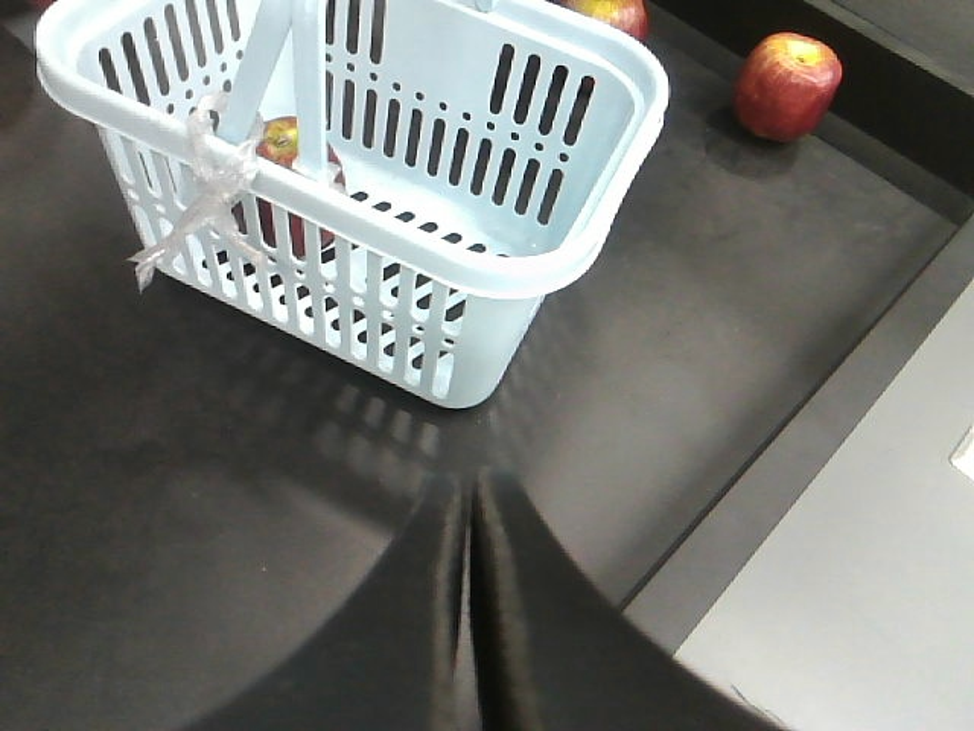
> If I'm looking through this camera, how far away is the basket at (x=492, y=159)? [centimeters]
~47.0 cm
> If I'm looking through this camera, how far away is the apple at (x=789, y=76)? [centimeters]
~57.3 cm
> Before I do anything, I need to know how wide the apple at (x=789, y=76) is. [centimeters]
~7.2 cm
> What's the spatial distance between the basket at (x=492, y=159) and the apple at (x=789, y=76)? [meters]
~0.262 m
